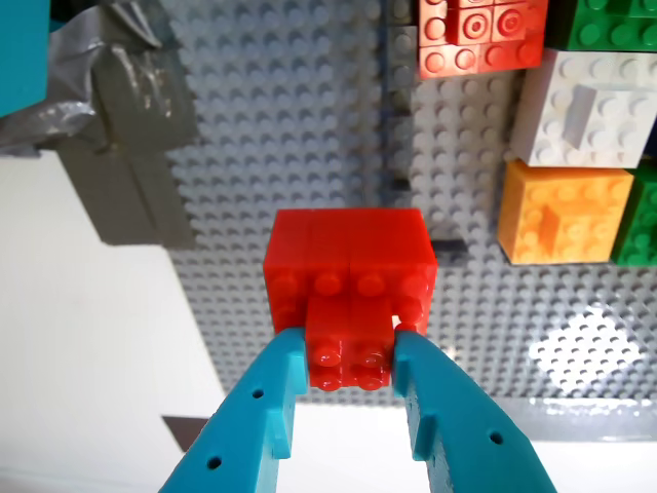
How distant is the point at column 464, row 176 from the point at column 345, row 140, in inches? Roughly 1.8 in.
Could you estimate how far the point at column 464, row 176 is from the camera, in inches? 5.1 in or so.
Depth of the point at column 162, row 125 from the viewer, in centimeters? About 13.0 cm from the camera.
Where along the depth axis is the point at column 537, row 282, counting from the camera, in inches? Roughly 6.0 in from the viewpoint.
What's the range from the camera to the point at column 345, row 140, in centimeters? It's roughly 12.8 cm from the lens.
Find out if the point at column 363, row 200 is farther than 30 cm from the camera No
